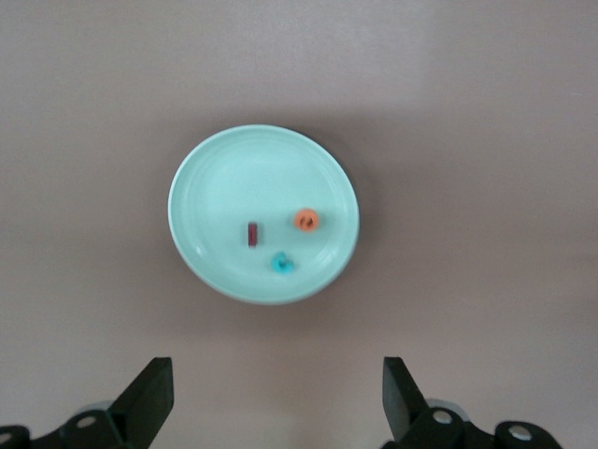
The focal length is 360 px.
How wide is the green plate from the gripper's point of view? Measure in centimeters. 19.6cm
